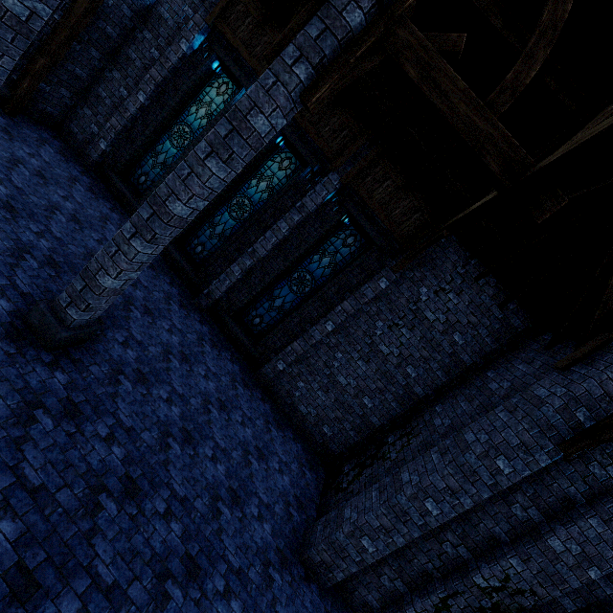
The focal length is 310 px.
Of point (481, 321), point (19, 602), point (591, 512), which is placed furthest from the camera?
point (481, 321)

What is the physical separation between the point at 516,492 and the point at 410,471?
6.04ft

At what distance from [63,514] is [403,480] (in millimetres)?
5495

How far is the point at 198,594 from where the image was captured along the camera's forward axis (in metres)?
4.42

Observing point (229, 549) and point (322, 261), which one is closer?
point (229, 549)

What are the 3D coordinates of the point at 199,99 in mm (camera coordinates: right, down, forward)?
(-3307, -6422, 9492)

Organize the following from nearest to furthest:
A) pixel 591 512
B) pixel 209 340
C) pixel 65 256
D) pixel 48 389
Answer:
pixel 48 389 → pixel 591 512 → pixel 65 256 → pixel 209 340

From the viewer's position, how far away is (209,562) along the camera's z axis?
15.8 ft

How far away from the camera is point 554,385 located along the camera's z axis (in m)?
5.41

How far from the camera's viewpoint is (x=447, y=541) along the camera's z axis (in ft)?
19.5

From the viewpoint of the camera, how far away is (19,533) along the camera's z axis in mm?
3418

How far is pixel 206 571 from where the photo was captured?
4.71m

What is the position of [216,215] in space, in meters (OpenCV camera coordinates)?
(-2.86, -2.89, 9.77)

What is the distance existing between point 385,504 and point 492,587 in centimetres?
232

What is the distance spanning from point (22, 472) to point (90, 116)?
10.7 metres

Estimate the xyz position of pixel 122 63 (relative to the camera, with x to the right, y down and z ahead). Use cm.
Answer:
(-565, -744, 939)

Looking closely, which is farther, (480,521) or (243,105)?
(480,521)

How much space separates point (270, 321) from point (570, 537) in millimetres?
8050

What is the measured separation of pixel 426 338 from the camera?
8500mm

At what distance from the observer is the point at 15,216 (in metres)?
6.34

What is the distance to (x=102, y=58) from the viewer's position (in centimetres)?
930

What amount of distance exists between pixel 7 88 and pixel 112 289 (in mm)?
8041
